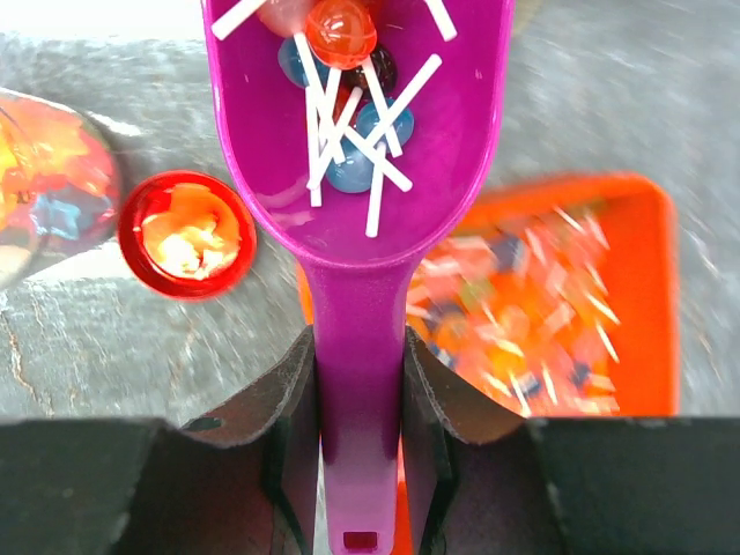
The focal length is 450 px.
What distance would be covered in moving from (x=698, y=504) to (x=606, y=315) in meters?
0.281

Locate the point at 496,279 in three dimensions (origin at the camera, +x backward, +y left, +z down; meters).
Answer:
(-0.268, -0.076, 0.000)

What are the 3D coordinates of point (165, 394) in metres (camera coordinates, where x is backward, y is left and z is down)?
(-0.254, 0.114, 0.066)

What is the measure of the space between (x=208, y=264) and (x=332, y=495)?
0.478ft

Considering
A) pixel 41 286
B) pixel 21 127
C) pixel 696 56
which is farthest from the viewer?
pixel 696 56

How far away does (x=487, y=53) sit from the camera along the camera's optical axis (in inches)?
3.67

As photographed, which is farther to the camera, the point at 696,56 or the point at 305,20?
the point at 696,56

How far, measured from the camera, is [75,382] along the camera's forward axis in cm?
24.3

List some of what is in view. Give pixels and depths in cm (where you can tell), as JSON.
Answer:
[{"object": "round red lid", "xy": [186, 235], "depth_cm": 23.1}, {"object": "small clear jar", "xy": [46, 186]}, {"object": "purple scoop", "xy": [468, 104], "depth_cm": 10.0}]

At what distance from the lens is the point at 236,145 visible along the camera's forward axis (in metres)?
0.097

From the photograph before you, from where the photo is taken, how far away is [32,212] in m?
0.178

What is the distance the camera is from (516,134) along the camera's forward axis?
25.6 centimetres

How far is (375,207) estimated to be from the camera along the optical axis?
0.349 ft

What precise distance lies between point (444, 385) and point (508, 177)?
0.194 m

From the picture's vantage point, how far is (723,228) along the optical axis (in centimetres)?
29.9

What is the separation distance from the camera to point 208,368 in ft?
0.838

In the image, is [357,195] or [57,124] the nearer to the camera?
[357,195]
